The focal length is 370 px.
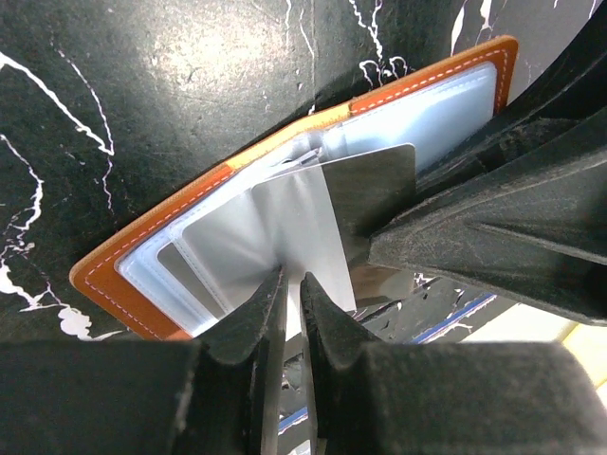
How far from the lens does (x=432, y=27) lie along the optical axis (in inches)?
5.11

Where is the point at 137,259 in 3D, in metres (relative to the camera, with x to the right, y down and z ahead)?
(-0.048, 0.009, 0.111)

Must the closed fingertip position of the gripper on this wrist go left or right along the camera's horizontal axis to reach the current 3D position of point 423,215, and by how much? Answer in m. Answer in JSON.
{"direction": "right", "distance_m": 0.043}

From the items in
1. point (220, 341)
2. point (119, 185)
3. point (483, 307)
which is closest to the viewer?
point (220, 341)

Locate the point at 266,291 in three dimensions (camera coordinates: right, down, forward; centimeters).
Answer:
(-0.9, 1.9, 11.5)

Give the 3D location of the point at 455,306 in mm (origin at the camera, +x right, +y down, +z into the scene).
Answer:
(129, 62, 301)

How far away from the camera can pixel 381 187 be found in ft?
0.429

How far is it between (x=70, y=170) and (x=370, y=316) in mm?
187

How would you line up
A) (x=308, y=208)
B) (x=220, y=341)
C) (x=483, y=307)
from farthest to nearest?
(x=483, y=307), (x=308, y=208), (x=220, y=341)

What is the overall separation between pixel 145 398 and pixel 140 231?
0.281ft

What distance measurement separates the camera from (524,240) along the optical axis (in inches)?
4.46

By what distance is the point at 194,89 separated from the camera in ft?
0.328

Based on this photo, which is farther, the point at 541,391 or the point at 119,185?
the point at 119,185

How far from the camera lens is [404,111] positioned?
12.5 cm

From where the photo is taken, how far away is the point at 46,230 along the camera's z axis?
10.0cm

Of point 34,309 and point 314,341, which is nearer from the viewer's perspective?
point 314,341

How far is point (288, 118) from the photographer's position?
120 millimetres

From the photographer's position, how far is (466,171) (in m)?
0.126

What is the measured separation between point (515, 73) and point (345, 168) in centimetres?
10.8

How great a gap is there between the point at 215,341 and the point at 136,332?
2.62 inches

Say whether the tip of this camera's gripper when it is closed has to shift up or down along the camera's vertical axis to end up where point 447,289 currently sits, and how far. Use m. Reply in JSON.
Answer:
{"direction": "down", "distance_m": 0.025}

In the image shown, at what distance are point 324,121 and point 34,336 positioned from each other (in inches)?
4.53

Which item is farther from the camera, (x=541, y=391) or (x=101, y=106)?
(x=101, y=106)

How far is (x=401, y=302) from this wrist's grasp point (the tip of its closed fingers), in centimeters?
12.3

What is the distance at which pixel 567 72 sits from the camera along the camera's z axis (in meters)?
0.114

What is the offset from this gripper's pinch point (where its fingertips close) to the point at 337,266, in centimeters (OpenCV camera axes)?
(1.8, -0.4, 0.1)
